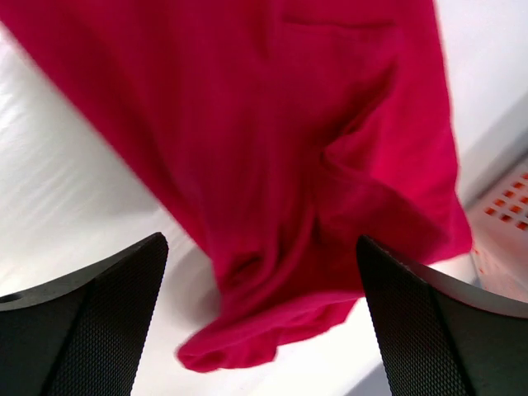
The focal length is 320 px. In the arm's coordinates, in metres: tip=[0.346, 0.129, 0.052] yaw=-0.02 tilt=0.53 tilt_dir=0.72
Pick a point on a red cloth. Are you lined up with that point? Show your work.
Red cloth: pixel (313, 148)
Going straight down, the gripper lands at: (242, 212)
Error right in the picture ≈ 0.043 m
Error up in the picture ≈ 0.027 m
Picture right, in the arm's axes = (cos(yaw), sin(yaw)) = (cos(-0.02), sin(-0.02)) = (1.000, -0.020)
Picture up, in the arm's axes = (-sin(yaw), cos(yaw)) = (0.020, 1.000)
Move = error right × picture right + error up × picture up = 0.043 × (1.000, -0.020) + 0.027 × (0.020, 1.000) = (0.044, 0.026) m
Goal = tip + move = (0.346, 0.129) + (0.044, 0.026) = (0.390, 0.155) m
Length of the move = √(0.044² + 0.026²) = 0.051 m
Lined up (within 0.02 m)? 0.051 ≥ 0.02, so no
